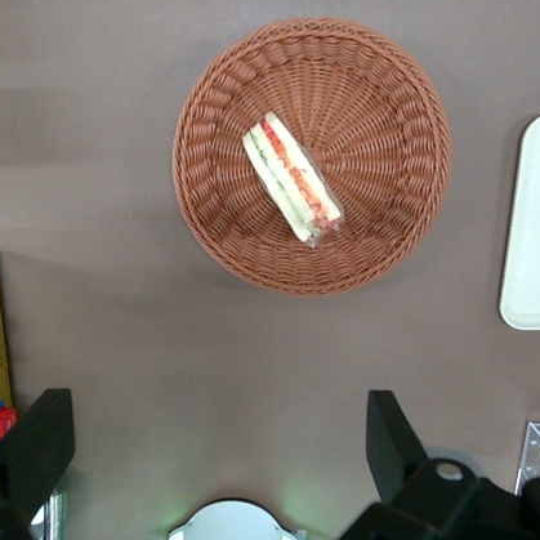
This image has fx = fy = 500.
width (the basket at (353, 98)) ... 290 mm
the basket at (353, 98) camera depth ... 548 mm
